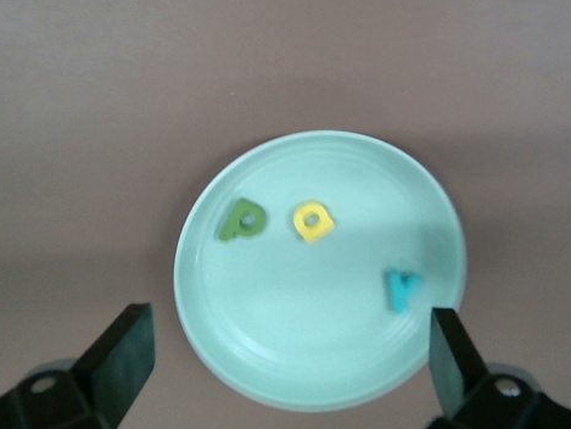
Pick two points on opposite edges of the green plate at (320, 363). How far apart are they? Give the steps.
Real span ~ 20.2 cm
Opposite edges: (242, 393), (393, 147)
Apparent span = sqrt((393 - 242)**2 + (393 - 147)**2) = 289 px
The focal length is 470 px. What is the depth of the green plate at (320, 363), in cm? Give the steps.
Depth = focal length * real span / apparent span = 470 * 20.2 / 289 = 32.9 cm
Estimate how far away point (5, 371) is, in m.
0.332
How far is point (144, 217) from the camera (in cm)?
32.8
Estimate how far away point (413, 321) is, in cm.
35.2
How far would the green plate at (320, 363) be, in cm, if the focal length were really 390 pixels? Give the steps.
Depth = focal length * real span / apparent span = 390 * 20.2 / 289 = 27.3 cm
